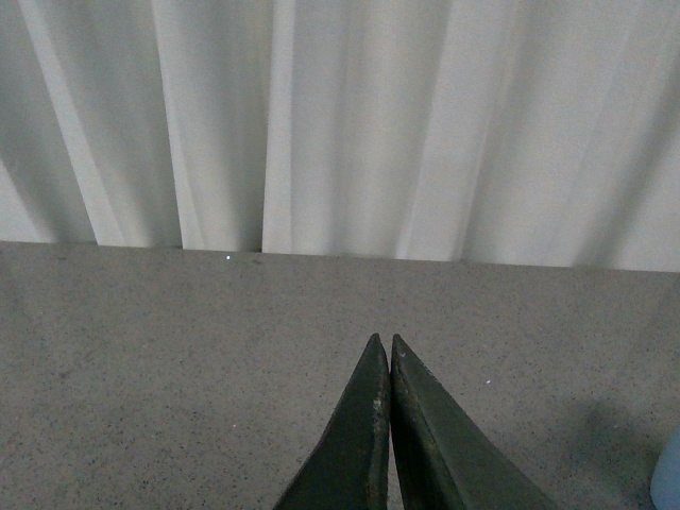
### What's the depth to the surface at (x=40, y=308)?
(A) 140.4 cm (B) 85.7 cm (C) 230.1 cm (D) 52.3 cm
(D)

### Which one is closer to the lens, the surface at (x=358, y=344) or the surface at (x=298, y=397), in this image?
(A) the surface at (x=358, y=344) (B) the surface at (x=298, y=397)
(B)

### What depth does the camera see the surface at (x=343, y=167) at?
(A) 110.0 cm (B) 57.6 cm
(B)

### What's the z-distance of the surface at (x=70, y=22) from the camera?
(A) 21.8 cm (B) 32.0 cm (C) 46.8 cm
(C)

